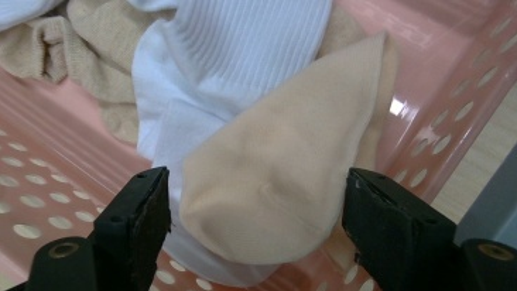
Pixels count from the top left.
Of the two, the beige sock at pixel (266,171) and the basket at pixel (31,165), which one is farther back?
The basket
Camera distance of the white sock at pixel (216,55) in mm?
138 mm
Please estimate the real-world length of the beige sock at pixel (266,171), taking its longest visible dimension. (in mm)
97 mm
I'd like to know the distance between the white sock at pixel (216,55) and the beige sock at pixel (266,171). (in mm)
58 mm
